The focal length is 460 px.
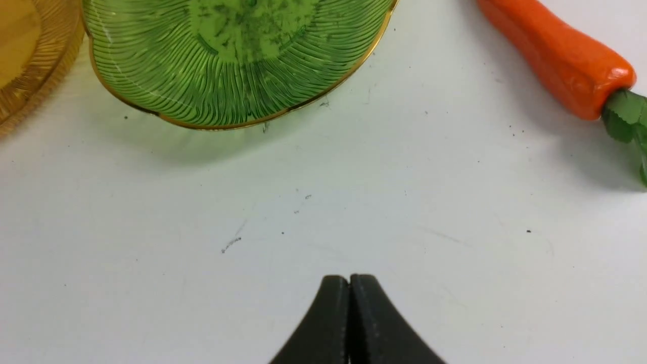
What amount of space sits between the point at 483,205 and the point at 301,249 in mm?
124

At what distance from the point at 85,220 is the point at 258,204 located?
137mm

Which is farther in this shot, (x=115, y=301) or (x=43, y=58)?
(x=43, y=58)

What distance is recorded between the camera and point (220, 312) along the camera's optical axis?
31.2 centimetres

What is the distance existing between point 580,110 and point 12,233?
1.369 ft

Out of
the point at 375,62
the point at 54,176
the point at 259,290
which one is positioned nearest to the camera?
the point at 259,290

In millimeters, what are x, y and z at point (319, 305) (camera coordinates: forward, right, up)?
(98, -3, -24)

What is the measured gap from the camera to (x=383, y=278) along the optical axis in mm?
298

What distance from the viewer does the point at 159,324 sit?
0.318 metres

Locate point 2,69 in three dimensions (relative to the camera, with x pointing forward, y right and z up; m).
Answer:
(0.391, -0.282, 0.104)

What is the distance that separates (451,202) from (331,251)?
0.282 feet

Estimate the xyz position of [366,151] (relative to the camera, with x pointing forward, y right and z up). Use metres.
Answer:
(0.321, 0.023, 0.027)

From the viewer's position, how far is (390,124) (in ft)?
1.058

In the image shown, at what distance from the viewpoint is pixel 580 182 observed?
11.42 inches

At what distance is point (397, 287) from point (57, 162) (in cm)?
28.4

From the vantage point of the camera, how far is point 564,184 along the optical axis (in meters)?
0.292

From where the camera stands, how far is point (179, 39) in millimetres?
370

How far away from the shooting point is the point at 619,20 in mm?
312

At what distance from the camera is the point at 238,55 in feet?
1.174

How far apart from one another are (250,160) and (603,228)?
0.236 metres

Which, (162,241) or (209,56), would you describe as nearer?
(162,241)

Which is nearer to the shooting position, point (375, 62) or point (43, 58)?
point (375, 62)

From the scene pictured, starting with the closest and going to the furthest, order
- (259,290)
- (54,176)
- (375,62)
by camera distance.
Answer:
1. (259,290)
2. (375,62)
3. (54,176)
